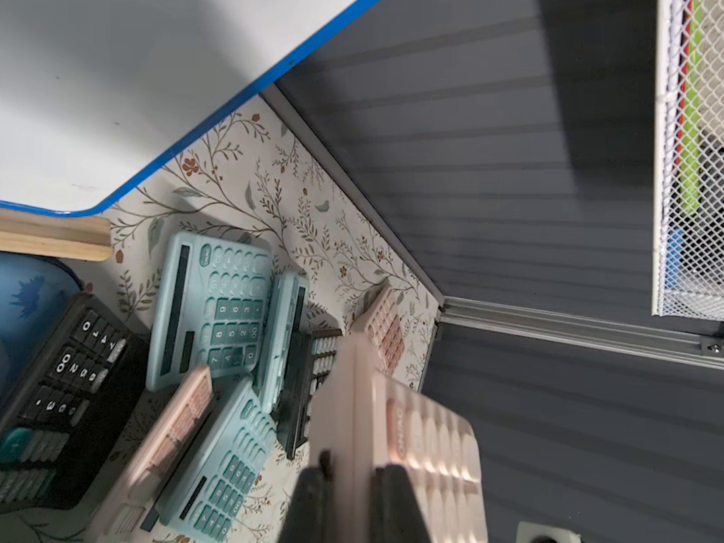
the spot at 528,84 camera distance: 39 cm.
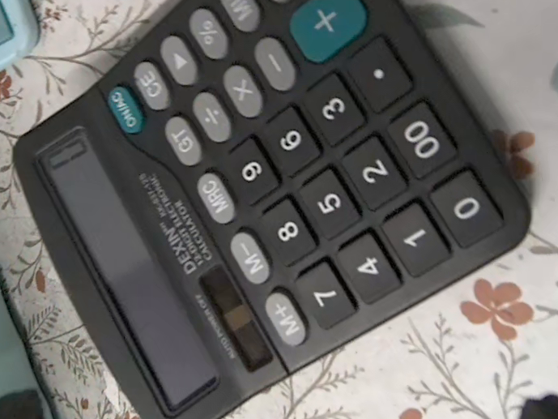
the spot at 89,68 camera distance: 24 cm.
